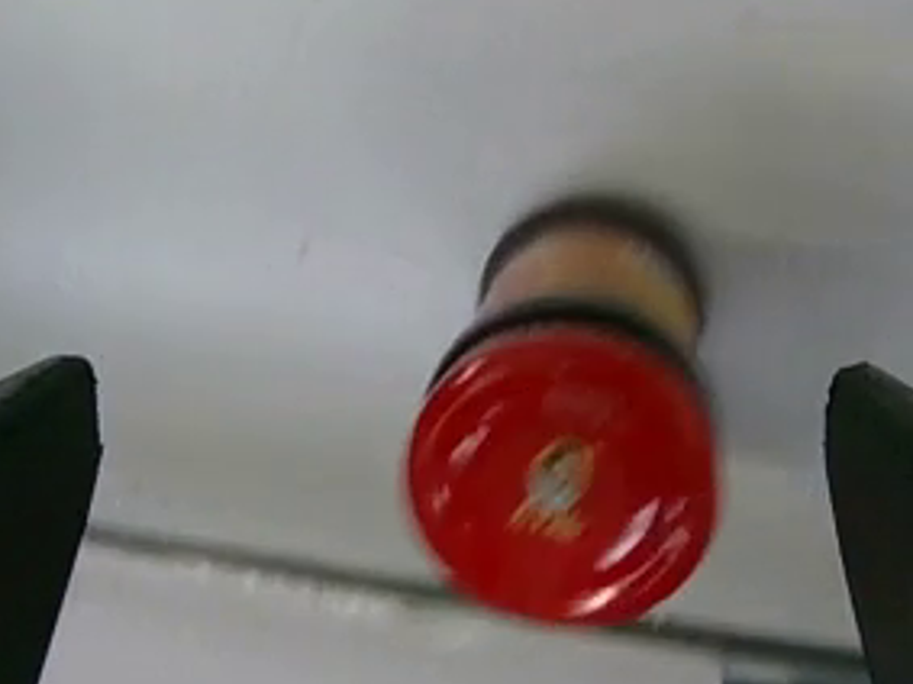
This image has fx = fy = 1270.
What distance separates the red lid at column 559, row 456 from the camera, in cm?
26
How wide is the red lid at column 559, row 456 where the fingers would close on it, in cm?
6
